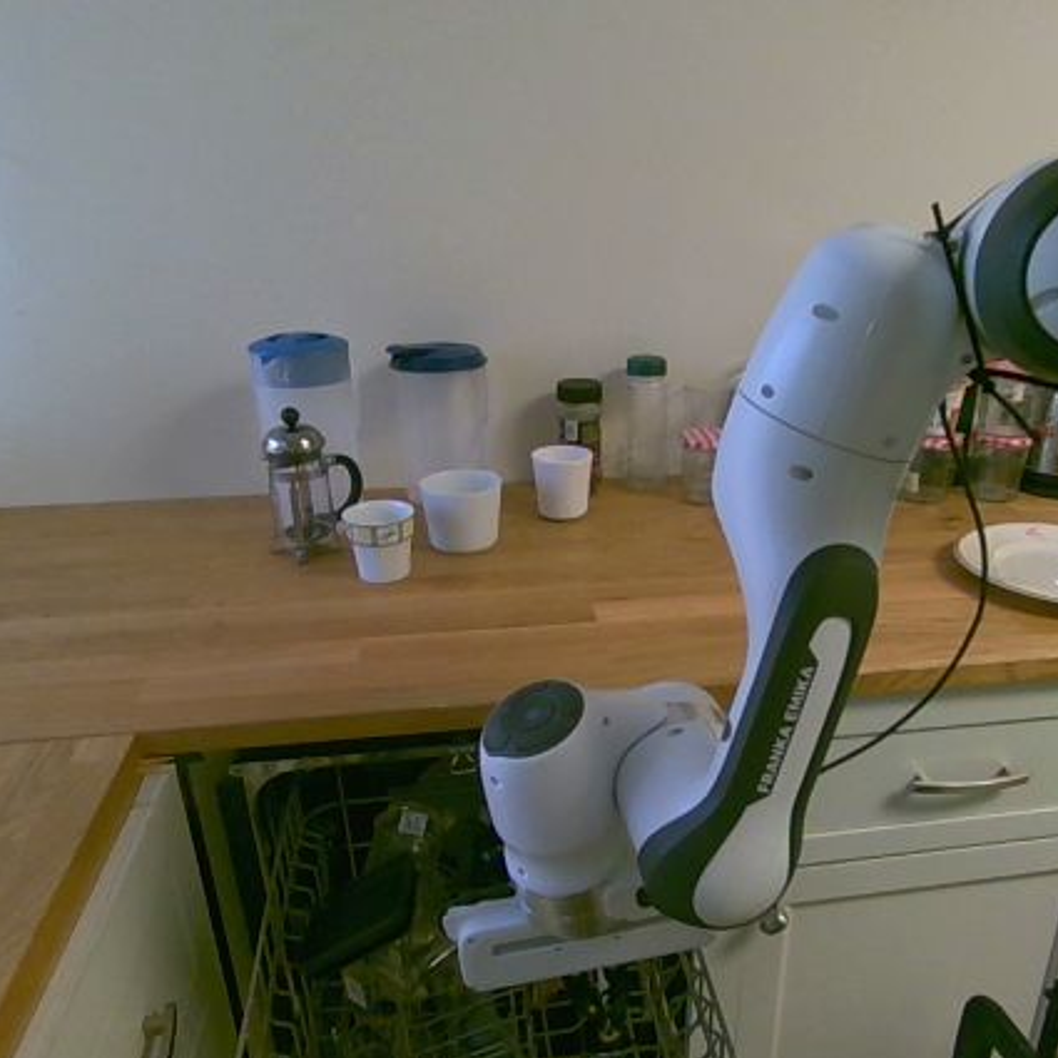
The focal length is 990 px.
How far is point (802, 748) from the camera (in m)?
0.571
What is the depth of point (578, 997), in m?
0.785
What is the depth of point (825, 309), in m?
0.536
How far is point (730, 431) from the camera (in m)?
0.581
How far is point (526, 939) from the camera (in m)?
0.734
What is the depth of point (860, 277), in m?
0.526
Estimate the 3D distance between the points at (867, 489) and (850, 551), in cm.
3.9
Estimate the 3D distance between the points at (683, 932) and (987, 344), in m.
0.461
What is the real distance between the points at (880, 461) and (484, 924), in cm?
43.0
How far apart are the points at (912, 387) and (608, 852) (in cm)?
36.0
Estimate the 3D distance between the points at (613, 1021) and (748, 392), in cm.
52.6
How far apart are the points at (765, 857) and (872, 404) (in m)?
0.267
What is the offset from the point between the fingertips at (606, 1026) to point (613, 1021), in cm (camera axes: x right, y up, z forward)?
0.6, 1.3, -2.1
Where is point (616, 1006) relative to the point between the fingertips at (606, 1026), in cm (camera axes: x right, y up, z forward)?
0.7, 3.0, -3.2
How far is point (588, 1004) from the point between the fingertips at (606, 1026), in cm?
5.2
